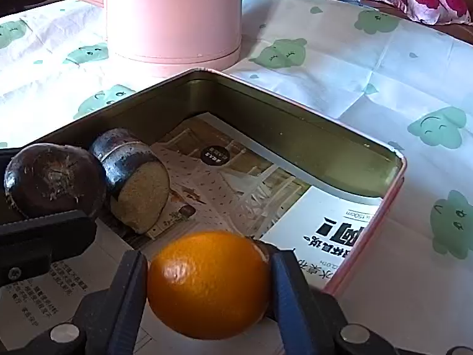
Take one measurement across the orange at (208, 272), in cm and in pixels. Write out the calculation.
Actual size: about 3.4 cm
Edges: (208, 231), (208, 339)
Size in pixels = 339 - 231 = 108 px
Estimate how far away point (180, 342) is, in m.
0.146
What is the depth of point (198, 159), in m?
0.245
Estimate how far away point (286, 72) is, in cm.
35.2
